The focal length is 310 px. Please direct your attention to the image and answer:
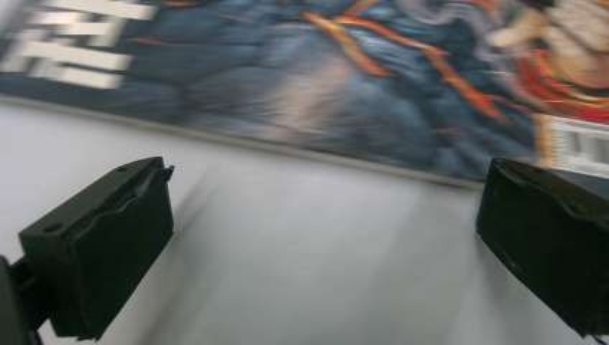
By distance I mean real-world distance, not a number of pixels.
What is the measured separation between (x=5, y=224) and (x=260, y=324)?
3.39 inches

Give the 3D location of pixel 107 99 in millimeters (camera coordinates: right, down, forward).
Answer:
(-71, -26, 111)

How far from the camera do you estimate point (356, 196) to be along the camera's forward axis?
100 millimetres

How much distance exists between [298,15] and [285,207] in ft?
0.254

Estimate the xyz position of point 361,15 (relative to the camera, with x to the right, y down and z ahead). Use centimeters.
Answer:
(2.2, -6.2, 12.3)

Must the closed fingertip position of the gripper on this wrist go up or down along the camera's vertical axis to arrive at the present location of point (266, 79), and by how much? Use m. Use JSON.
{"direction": "up", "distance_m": 0.036}

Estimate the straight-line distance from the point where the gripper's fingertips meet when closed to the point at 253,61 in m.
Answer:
0.052

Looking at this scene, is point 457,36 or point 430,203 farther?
point 457,36

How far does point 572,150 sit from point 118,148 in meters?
0.154

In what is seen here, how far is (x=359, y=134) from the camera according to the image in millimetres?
105

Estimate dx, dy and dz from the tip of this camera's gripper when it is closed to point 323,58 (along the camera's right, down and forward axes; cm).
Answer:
(-0.3, -4.5, 0.4)

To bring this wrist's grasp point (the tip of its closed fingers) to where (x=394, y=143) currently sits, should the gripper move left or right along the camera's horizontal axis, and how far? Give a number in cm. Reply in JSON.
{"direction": "right", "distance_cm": 2.0}

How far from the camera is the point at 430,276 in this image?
90mm

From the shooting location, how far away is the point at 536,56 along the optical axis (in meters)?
0.117

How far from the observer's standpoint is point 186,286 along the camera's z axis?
90 millimetres

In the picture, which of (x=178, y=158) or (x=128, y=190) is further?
(x=178, y=158)

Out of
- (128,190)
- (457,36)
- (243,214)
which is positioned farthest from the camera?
(457,36)

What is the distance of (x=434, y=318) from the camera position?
0.283 feet

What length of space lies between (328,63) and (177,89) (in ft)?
0.183

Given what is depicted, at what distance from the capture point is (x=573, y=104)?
11.0 cm

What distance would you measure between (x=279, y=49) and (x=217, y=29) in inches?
1.05

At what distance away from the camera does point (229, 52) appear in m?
0.118

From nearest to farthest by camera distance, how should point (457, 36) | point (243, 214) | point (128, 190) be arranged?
point (128, 190) < point (243, 214) < point (457, 36)

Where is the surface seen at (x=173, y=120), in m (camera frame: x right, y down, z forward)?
(-0.046, -0.018, 0.108)

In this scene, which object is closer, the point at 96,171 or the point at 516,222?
the point at 516,222

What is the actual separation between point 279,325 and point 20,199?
0.092 metres

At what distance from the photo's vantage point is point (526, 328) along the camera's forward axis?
0.281 feet
